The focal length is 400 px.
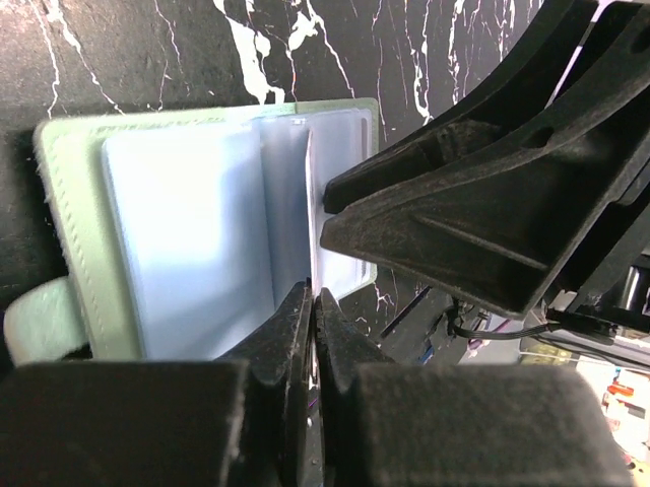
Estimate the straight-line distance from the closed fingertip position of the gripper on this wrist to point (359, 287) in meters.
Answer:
0.086

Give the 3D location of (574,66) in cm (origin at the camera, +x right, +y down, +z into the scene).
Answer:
(9.4, -6.6, 14.4)

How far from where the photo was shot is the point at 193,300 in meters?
0.134

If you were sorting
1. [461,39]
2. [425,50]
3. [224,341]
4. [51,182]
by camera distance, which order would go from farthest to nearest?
[461,39]
[425,50]
[224,341]
[51,182]

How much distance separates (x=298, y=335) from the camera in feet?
0.318

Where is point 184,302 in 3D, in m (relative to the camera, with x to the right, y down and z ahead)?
(-0.044, 0.019, 0.131)

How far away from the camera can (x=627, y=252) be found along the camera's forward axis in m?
0.131

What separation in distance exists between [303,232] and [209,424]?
0.139 meters

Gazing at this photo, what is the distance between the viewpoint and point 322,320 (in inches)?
4.25

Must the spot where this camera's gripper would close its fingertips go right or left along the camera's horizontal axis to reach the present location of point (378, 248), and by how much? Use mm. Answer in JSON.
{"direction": "right", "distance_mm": 25}

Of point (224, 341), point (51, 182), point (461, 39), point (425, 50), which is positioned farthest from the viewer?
point (461, 39)

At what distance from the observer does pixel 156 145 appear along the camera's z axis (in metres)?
0.114

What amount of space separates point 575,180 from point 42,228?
0.525 ft

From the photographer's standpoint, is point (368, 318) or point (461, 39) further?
point (461, 39)

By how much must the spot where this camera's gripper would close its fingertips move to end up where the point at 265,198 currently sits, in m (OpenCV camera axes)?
(-0.019, -0.038, 0.007)

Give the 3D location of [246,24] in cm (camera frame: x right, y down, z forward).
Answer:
(-2.6, -8.1, 14.4)

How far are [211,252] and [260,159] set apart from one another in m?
0.040

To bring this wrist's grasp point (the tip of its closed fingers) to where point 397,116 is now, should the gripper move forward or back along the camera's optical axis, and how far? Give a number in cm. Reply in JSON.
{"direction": "forward", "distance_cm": 8.6}

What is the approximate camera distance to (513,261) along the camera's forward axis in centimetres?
14.7

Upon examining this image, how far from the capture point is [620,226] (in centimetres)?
13.1

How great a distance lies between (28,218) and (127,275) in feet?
0.095

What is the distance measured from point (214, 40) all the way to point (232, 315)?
98mm

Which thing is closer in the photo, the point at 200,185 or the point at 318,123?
the point at 200,185

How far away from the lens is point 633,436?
8.368 ft

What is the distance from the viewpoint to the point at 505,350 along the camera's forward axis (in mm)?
616

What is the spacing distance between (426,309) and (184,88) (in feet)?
0.885

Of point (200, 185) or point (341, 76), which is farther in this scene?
point (341, 76)
